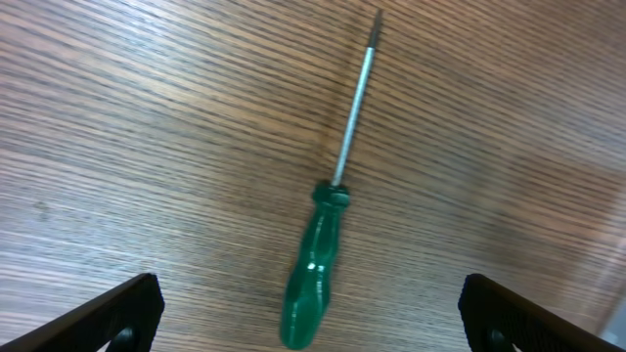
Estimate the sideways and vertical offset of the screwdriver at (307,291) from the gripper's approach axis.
2 mm left; 24 mm down.
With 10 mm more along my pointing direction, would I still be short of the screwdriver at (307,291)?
Yes.
